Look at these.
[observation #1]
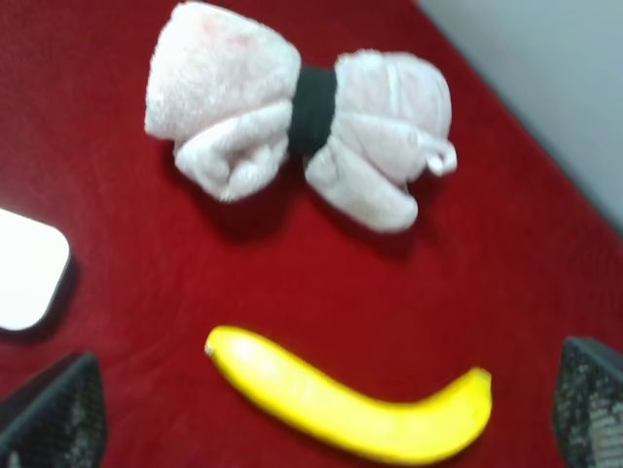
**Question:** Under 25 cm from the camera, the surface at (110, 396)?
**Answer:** Nope

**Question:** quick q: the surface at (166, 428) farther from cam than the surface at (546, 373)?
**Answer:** Nope

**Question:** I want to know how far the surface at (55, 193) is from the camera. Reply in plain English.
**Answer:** In camera coordinates, the surface at (55, 193) has a depth of 37.6 cm.

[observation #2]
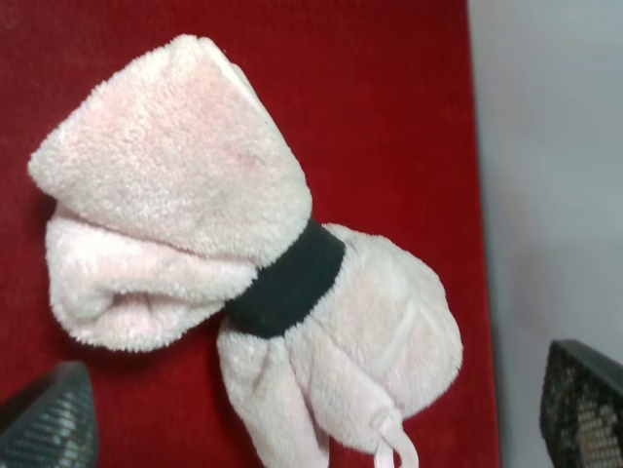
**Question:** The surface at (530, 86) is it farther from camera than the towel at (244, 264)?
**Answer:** Yep

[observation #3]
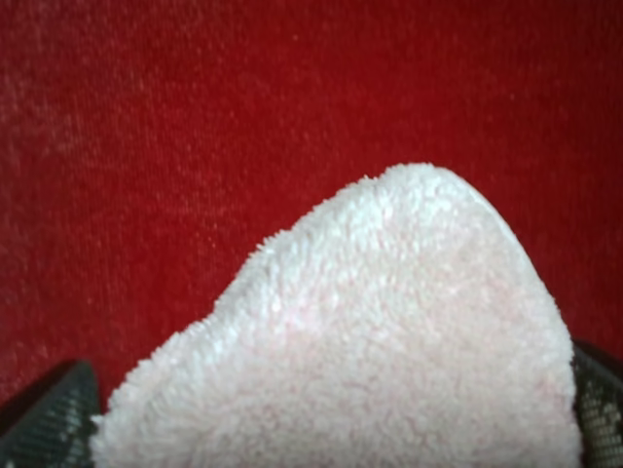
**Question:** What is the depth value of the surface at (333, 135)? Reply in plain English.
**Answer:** The surface at (333, 135) lies at roughly 14.4 cm from the camera.

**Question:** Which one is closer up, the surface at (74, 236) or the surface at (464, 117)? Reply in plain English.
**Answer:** Between the surface at (74, 236) and the surface at (464, 117), the one closer to the camera is the surface at (74, 236).

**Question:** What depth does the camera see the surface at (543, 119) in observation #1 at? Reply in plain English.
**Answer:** The z-distance from the camera to the surface at (543, 119) in observation #1 is 45.0 cm.

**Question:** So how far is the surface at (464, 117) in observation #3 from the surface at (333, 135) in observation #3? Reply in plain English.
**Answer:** As the crow flies, the surface at (464, 117) in observation #3 to the surface at (333, 135) in observation #3 is 3.7 cm.

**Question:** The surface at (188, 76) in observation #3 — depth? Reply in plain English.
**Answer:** From where the picture was taken, the surface at (188, 76) in observation #3 is about 13.3 cm away.

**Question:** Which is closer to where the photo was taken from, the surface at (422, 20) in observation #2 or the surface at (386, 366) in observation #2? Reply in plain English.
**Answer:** Weighing the surface at (422, 20) in observation #2 against the surface at (386, 366) in observation #2 for camera distance, the nearer is the surface at (386, 366) in observation #2.

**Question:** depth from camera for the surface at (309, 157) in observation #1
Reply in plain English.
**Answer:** The surface at (309, 157) in observation #1 appears at a camera distance of 37.6 cm.

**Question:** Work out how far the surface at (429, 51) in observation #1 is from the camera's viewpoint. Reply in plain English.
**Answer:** The surface at (429, 51) in observation #1 lies at roughly 45.1 cm from the camera.

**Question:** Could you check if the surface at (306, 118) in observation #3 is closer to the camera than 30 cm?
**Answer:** Yep

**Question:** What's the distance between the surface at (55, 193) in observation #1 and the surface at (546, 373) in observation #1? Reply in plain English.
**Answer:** The vector from the surface at (55, 193) in observation #1 to the surface at (546, 373) in observation #1 has a length of 35.6 cm.

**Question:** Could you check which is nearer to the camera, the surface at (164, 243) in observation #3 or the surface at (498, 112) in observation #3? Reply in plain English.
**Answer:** Of the surface at (498, 112) in observation #3 and the surface at (164, 243) in observation #3, the one nearer the lens is the surface at (164, 243) in observation #3.

